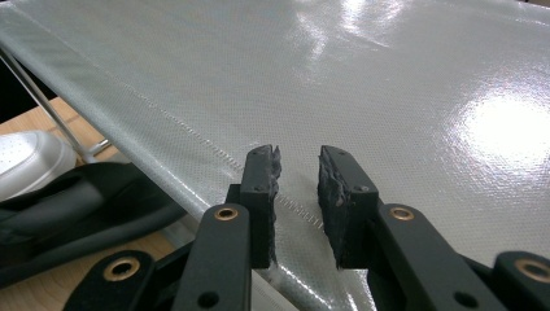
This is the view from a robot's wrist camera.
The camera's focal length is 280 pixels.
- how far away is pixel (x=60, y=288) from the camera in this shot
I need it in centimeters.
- approximately 27.3 centimetres
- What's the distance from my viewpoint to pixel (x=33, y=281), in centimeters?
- approximately 27.8 centimetres
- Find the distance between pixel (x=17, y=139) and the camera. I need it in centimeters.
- approximately 32.1 centimetres
